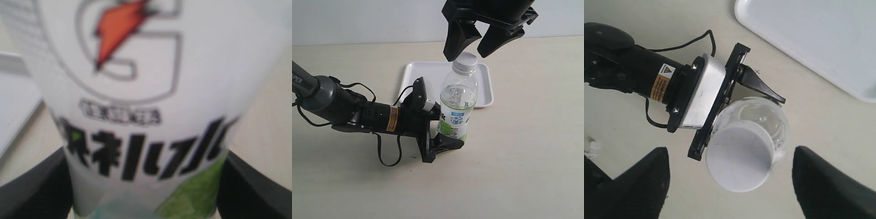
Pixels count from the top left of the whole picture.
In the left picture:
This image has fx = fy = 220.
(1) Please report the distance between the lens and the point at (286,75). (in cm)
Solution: Estimated at 22.0 cm.
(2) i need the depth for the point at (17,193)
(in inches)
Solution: 2.5 in, roughly.
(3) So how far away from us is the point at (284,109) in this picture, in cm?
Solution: The depth is 19.0 cm.
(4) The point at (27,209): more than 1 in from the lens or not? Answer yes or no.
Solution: Yes.
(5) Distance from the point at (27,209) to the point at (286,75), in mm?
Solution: 237 mm
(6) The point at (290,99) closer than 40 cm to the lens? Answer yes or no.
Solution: Yes.
